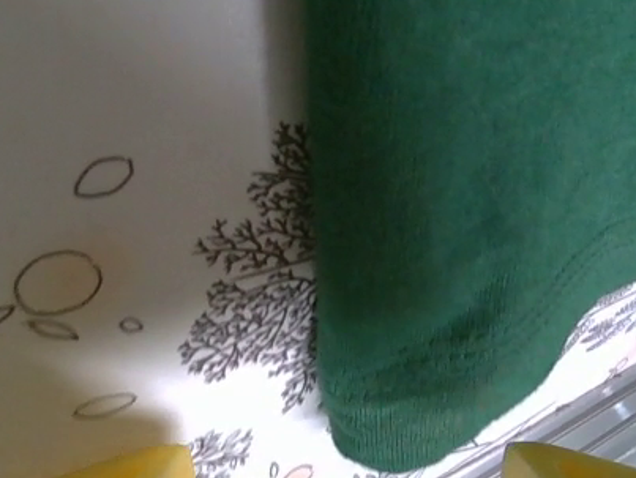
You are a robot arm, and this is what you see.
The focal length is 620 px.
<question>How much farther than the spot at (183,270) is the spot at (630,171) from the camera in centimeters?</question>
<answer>approx. 2.8 cm</answer>
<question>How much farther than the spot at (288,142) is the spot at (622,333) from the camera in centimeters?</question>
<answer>approx. 10.1 cm</answer>
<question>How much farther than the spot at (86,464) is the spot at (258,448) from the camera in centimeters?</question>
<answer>approx. 2.1 cm</answer>
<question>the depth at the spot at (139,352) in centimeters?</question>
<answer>approx. 8.1 cm</answer>
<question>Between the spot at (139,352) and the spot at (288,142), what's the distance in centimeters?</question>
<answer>approx. 3.4 cm</answer>
